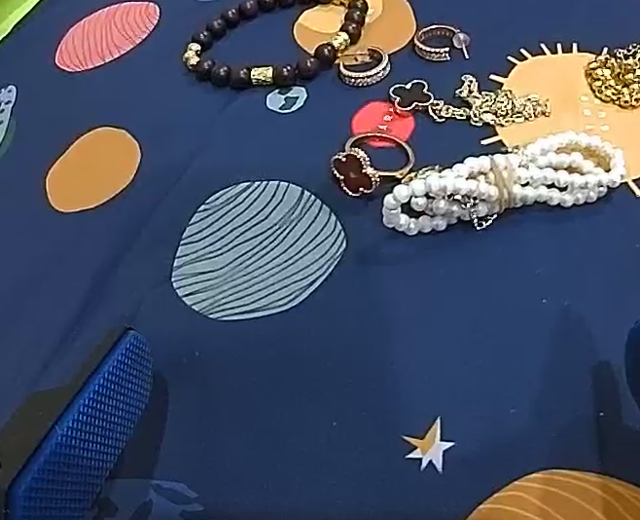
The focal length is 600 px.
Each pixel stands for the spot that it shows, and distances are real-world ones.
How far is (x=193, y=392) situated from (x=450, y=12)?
0.526 feet

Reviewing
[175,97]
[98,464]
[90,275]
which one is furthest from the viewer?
[175,97]

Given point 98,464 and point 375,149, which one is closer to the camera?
point 98,464

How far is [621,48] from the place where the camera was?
18.2 cm

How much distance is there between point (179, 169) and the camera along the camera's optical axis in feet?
0.589

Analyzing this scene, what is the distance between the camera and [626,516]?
0.106 meters

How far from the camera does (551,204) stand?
15.2cm

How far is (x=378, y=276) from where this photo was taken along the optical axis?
0.149m

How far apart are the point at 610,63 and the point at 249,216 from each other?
12.9 centimetres

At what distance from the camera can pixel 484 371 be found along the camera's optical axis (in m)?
0.131

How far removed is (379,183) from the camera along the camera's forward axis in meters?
0.165

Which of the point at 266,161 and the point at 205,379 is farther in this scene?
the point at 266,161

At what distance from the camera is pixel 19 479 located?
75 millimetres

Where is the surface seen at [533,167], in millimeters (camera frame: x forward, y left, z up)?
(149, -56, 24)

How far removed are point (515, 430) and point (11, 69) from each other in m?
0.241

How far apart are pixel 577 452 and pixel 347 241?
0.078m

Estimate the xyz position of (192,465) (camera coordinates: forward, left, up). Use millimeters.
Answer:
(129, 29, -47)

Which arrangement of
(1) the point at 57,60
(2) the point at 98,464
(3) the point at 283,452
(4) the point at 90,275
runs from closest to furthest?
1. (2) the point at 98,464
2. (3) the point at 283,452
3. (4) the point at 90,275
4. (1) the point at 57,60

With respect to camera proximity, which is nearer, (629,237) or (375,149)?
(629,237)

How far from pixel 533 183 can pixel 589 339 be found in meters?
0.044

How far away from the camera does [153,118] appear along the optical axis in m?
0.195

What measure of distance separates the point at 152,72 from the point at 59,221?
0.230 feet

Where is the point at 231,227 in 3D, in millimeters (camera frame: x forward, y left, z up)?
(164, 24, 9)
